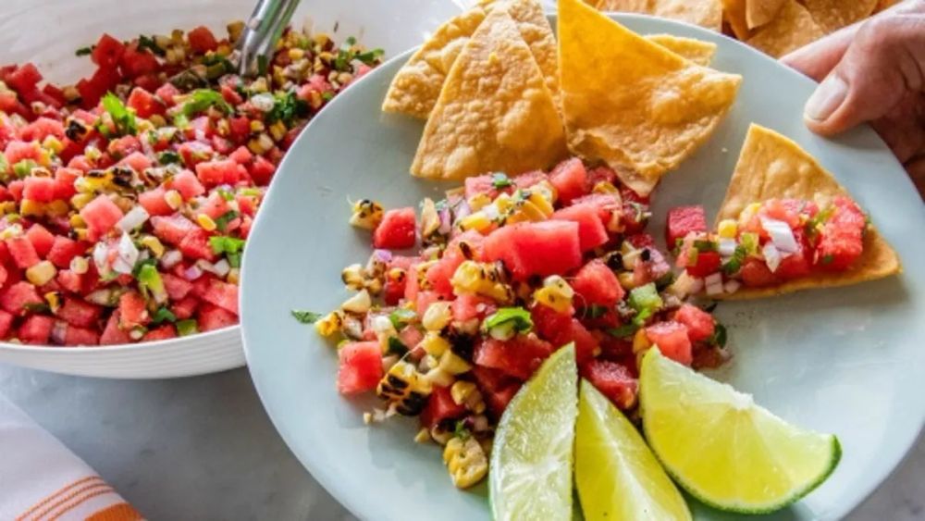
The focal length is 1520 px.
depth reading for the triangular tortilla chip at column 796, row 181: 50.0 cm
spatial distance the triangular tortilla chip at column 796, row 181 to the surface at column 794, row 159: 0.7 cm
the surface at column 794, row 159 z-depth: 50.0 cm
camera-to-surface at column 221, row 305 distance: 52.1 cm
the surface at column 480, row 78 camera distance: 52.7 cm
